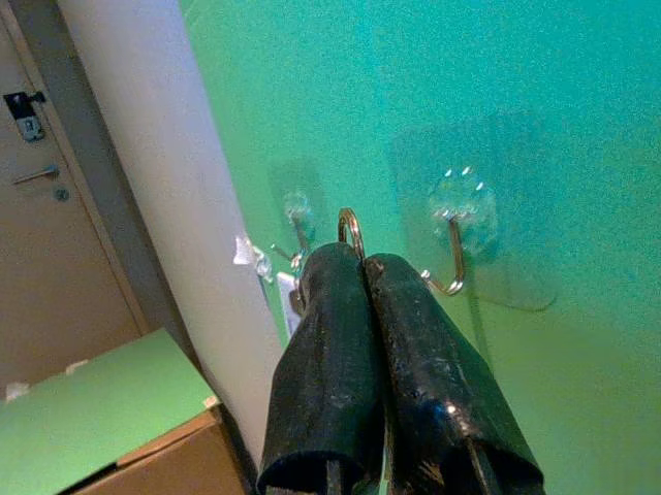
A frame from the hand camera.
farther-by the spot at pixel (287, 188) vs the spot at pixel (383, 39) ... 95 mm
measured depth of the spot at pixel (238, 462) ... 792 mm
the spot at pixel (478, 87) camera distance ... 115 mm
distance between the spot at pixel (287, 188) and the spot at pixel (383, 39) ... 110 mm
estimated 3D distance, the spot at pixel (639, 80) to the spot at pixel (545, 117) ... 21 mm
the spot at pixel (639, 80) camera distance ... 85 mm
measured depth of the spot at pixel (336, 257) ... 95 mm
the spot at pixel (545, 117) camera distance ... 103 mm
